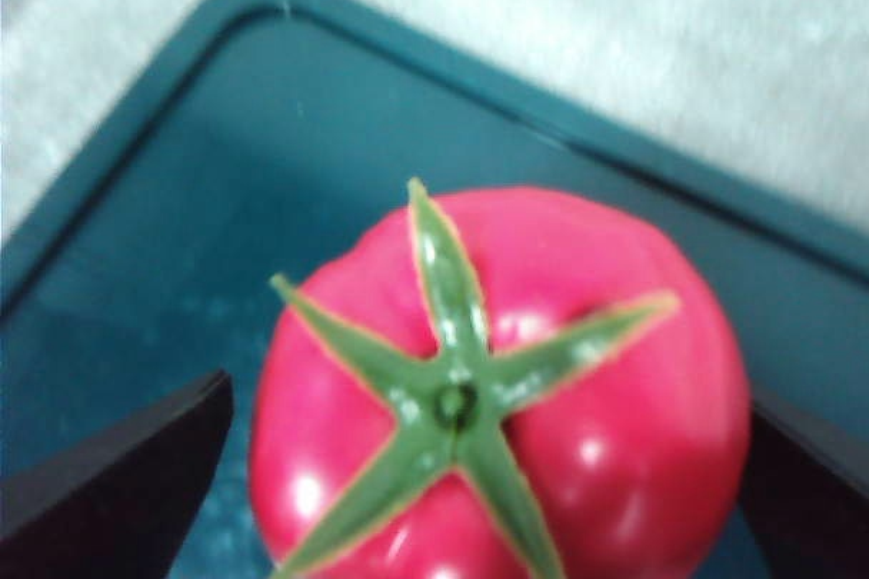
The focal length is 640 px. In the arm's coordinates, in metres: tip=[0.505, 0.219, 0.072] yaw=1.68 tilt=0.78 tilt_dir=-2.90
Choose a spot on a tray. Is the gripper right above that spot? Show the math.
Tray: pixel (173, 179)
Where the gripper would land: (474, 389)
Offset right in the picture: about -0.081 m
Offset up in the picture: about 0.058 m
Picture right, in the arm's axes = (cos(yaw), sin(yaw)) = (cos(1.68), sin(1.68)) = (-0.109, 0.994)
Picture up, in the arm's axes = (-sin(yaw), cos(yaw)) = (-0.994, -0.109)
Move = offset right * picture right + offset up * picture up = -0.081 * (-0.109, 0.994) + 0.058 * (-0.994, -0.109) = (-0.049, -0.087) m
Goal = tip + move = (0.505, 0.219) + (-0.049, -0.087) = (0.456, 0.132) m
Length of the move = sqrt((-0.049)^2 + (-0.087)^2) = 0.100 m
Lined up (within 0.02 m)? 0.100 >= 0.02, so no
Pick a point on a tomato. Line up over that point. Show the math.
Tomato: pixel (572, 323)
Where the gripper would land: (474, 389)
Offset right in the picture: about 0.017 m
Offset up in the picture: about 0.001 m
Picture right, in the arm's axes = (cos(yaw), sin(yaw)) = (cos(1.68), sin(1.68)) = (-0.109, 0.994)
Picture up, in the arm's axes = (-sin(yaw), cos(yaw)) = (-0.994, -0.109)
Move = offset right * picture right + offset up * picture up = 0.017 * (-0.109, 0.994) + 0.001 * (-0.994, -0.109) = (-0.003, 0.017) m
Goal = tip + move = (0.505, 0.219) + (-0.003, 0.017) = (0.502, 0.236) m
Length of the move = sqrt((-0.003)^2 + 0.017^2) = 0.017 m
Lined up already (within 0.02 m)? 0.017 < 0.02, so yes
